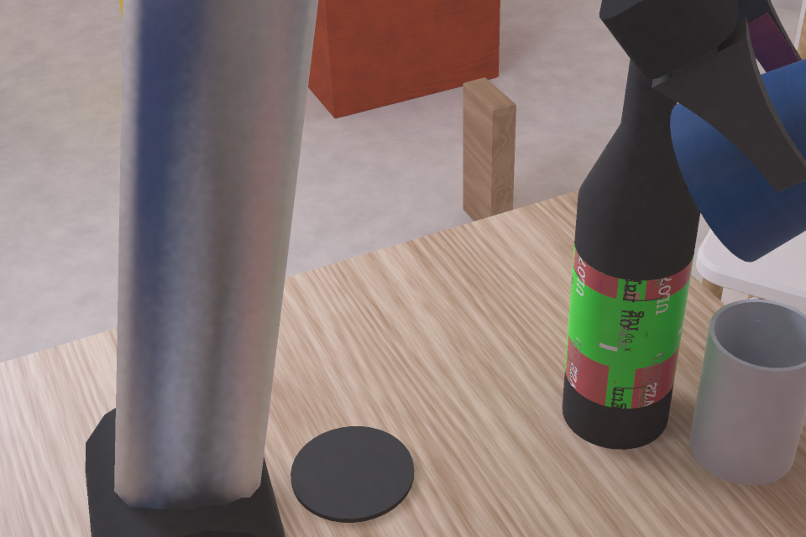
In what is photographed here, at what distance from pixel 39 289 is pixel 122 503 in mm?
1822

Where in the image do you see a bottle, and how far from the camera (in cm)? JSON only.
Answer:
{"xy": [629, 278], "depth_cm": 69.1}

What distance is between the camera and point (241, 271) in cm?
40.7

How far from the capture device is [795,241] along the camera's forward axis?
4.848 feet

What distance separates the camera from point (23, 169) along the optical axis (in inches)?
100.87

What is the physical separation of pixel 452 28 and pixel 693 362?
1959 millimetres

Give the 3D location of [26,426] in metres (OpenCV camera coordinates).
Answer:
(-0.276, 0.116, 0.818)

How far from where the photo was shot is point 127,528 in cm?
47.0

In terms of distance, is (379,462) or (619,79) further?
(619,79)

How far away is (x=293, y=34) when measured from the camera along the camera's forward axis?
36.5 centimetres

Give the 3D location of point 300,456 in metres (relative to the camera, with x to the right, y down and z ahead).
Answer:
(-0.072, 0.132, 0.780)

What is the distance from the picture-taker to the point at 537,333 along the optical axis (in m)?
0.882

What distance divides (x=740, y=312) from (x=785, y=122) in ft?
1.010

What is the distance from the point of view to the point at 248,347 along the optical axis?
0.432 m

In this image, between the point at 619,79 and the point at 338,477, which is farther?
the point at 619,79

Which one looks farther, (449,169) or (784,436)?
(449,169)

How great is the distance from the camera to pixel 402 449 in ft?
2.568

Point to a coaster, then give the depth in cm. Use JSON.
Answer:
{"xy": [352, 474], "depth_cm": 76.6}

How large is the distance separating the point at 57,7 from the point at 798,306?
253.4cm
